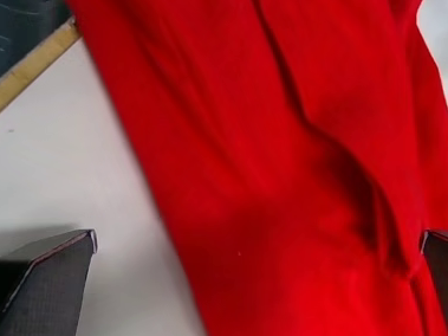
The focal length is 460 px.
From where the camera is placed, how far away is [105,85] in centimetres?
12.1

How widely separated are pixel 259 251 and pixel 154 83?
0.186ft

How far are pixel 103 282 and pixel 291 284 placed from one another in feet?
0.197

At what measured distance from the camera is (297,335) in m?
0.139

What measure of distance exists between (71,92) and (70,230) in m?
0.033

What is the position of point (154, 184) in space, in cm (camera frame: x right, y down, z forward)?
(-1.8, 0.4, 12.2)

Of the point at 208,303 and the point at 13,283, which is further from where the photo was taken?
the point at 208,303

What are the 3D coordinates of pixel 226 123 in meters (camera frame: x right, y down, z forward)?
(0.001, -0.013, 0.137)

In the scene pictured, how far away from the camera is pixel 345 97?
0.168 metres

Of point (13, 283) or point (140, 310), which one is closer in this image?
point (13, 283)

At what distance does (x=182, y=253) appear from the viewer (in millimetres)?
123

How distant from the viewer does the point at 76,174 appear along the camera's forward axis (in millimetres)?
110

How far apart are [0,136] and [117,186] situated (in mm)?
29

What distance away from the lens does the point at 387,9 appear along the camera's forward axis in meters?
0.201

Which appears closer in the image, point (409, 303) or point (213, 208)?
point (213, 208)

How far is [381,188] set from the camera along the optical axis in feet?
0.516

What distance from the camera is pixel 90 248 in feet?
0.333
